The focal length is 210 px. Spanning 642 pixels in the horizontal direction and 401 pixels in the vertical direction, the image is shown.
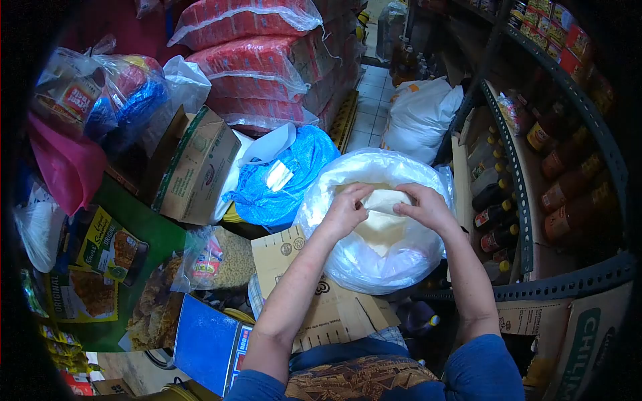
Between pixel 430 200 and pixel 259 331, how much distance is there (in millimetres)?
365

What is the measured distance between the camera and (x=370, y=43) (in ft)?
5.296

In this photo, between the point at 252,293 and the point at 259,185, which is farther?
the point at 259,185

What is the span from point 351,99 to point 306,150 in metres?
0.716

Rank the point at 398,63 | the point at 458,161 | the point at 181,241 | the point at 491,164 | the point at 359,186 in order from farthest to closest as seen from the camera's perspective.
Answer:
the point at 398,63 > the point at 458,161 > the point at 491,164 > the point at 181,241 > the point at 359,186

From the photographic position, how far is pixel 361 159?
0.473 m

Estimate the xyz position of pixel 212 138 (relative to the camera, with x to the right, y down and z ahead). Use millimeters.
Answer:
(-342, -201, 508)

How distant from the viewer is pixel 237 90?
0.534 metres

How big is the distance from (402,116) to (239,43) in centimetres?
73.5

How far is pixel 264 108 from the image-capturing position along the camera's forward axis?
2.027 ft

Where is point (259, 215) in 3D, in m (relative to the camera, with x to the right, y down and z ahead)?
(-0.198, 0.023, 0.562)

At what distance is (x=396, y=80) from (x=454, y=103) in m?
0.856

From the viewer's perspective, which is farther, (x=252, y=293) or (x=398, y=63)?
(x=398, y=63)

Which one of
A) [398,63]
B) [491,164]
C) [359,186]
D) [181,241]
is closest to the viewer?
[359,186]

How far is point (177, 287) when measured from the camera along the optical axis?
486 mm

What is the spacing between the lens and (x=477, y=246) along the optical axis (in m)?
0.578

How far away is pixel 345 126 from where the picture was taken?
3.328 feet

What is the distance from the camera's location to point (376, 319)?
400mm

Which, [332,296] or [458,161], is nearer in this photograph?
[332,296]

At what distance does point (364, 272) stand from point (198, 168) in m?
0.524

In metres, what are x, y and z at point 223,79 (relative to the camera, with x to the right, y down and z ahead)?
(-0.329, -0.400, 0.489)

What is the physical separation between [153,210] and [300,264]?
0.424 meters

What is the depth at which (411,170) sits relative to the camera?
0.466 m
